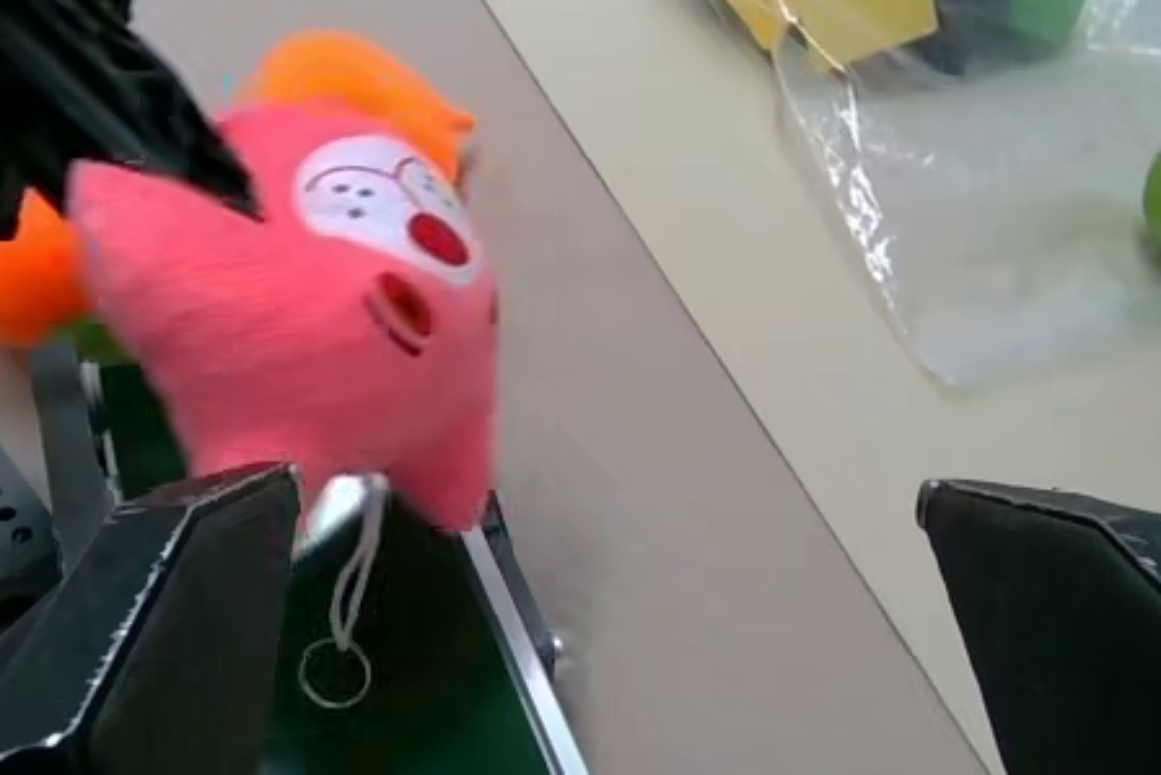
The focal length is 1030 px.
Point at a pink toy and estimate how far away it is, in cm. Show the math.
Pixel: (314, 338)
Edge pixels: (97, 308), (496, 323)
Size in the image = sqrt((496 - 97)^2 + (323 - 308)^2) = 399 px
Real size ≈ 7.5 cm
Distance = focal length * real size / size in the image = 1030 * 7.5 / 399 = 19.4 cm
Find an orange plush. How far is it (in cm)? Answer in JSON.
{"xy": [16, 291], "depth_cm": 33.7}
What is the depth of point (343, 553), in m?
0.26
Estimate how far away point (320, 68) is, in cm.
42.4
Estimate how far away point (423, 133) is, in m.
0.43
